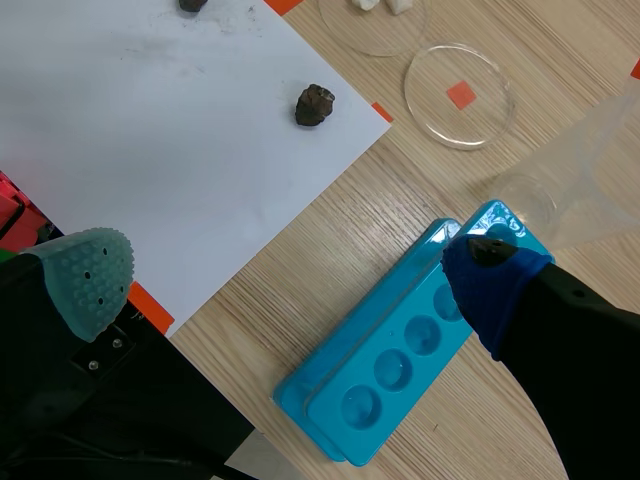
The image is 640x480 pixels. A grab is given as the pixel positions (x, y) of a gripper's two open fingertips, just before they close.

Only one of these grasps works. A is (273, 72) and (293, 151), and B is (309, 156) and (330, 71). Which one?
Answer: B

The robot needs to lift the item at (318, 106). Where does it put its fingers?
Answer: [[282, 99], [343, 121]]

